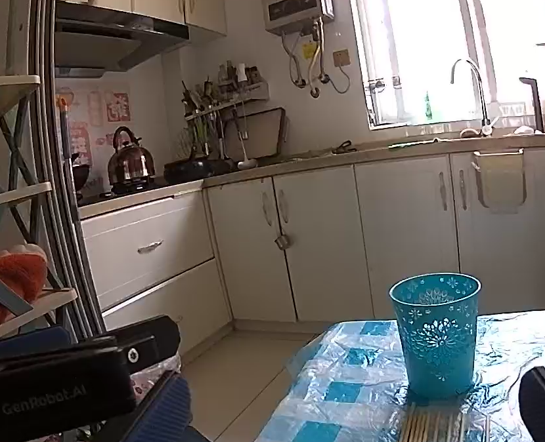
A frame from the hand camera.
From the viewpoint of this photo, the point at (394, 101) is 2.0 m away.
The point at (205, 42) appears at a camera distance of 2.4 m.
The vector from the point at (427, 48) to the point at (122, 266) has a length of 1.8 m.
